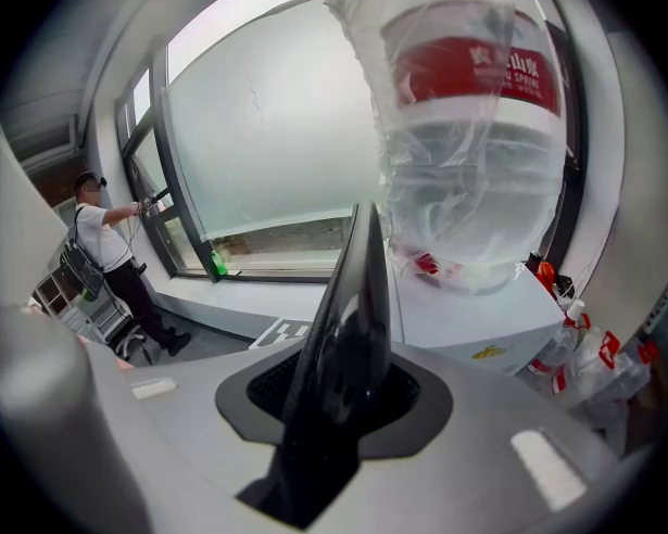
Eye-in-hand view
Estimate how far from the lens the point at 475,250 is.
1. 13.5 centimeters
2. 28.8 centimeters
1
How far are the point at 234,241 and the point at 471,267 from each other?
1. 282.1 centimeters
2. 68.9 centimeters
3. 139.4 centimeters
4. 570.8 centimeters
3
From the point at 226,163, how far is the point at 411,186?
1. 178.1 centimeters
2. 105.4 centimeters
3. 300.8 centimeters
4. 62.4 centimeters
2
how far is the point at 475,250 from the point at 259,291 in real life
1. 78.0 centimeters
2. 112.3 centimeters
2
Range to the point at 259,291?
1. 722.3 centimeters
2. 104.0 centimeters
3. 378.6 centimeters
4. 198.4 centimeters
2
what is distance of the point at 471,267 to the camera
1. 8.3 centimeters
2. 15.6 centimeters
3. 4.4 centimeters
4. 2.3 centimeters
2
For this image, determine the depth of the point at 226,163.
1. 74.7 centimeters
2. 35.0 centimeters
3. 159.6 centimeters
1
If I'm looking through this camera, how far away is the point at 411,186?
1. 14.4 centimeters
2. 6.9 centimeters
1
